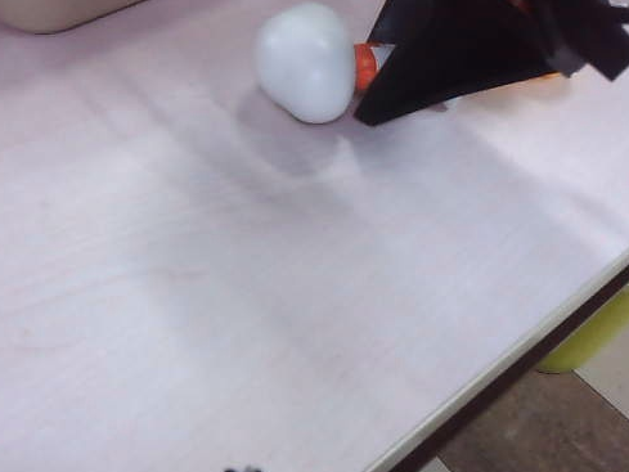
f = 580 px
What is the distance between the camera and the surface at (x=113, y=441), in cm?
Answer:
approximately 15.6 cm
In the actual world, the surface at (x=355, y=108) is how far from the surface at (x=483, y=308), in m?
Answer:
approximately 0.105 m
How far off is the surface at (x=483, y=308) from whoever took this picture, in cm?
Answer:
approximately 19.4 cm
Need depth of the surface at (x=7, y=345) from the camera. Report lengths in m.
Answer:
approximately 0.171 m
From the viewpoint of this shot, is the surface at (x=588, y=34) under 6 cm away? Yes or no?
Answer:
no
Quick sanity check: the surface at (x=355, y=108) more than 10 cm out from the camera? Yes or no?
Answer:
yes
